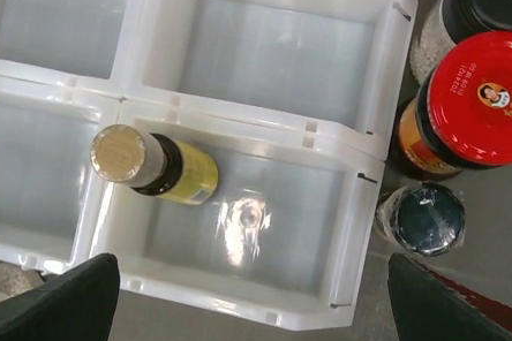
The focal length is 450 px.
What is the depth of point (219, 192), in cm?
36.3
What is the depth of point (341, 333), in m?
0.353
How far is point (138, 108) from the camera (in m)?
0.291
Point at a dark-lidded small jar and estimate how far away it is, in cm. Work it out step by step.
Location: (420, 219)
Edges: (415, 253), (427, 183)
Apparent size = sqrt((427 - 415)**2 + (253 - 183)**2) = 71 px
Physical size ~ 3.9 cm
Distance from the camera = focal length * physical size / apparent size = 450 * 3.9 / 71 = 24.7 cm
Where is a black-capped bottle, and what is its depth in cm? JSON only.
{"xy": [483, 2], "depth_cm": 24.5}
